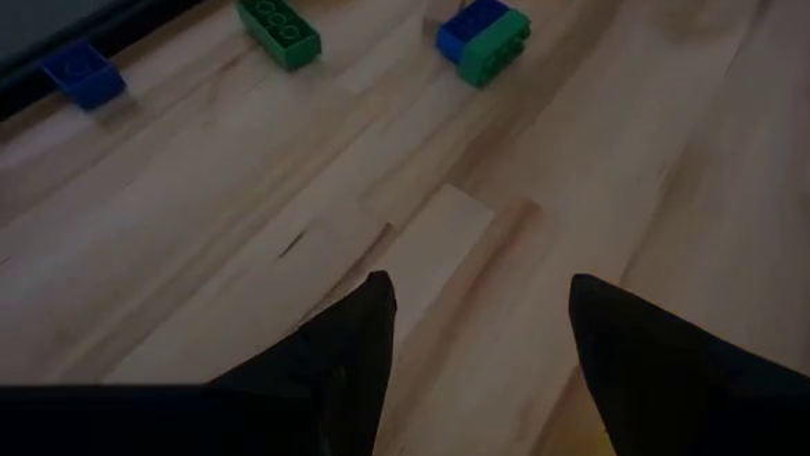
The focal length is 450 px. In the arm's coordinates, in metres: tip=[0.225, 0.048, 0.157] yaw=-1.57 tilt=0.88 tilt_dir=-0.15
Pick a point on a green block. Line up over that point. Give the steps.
Green block: pixel (284, 33)
Where the gripper would land: (415, 398)
Offset right in the picture ≈ -0.109 m
Offset up in the picture ≈ 0.247 m
Picture right, in the arm's axes = (cos(yaw), sin(yaw)) = (cos(-1.57), sin(-1.57)) = (0.001, -1.000)
Picture up, in the arm's axes = (-sin(yaw), cos(yaw)) = (1.000, 0.001)
Move = offset right × picture right + offset up × picture up = -0.109 × (0.001, -1.000) + 0.247 × (1.000, 0.001) = (0.247, 0.109) m
Target = tip + move = (0.225, 0.048) + (0.247, 0.109) = (0.472, 0.157) m
Distance to move = √(0.247² + 0.109²) = 0.270 m
Already lined up (within 0.02 m)? 0.270 ≥ 0.02, so no
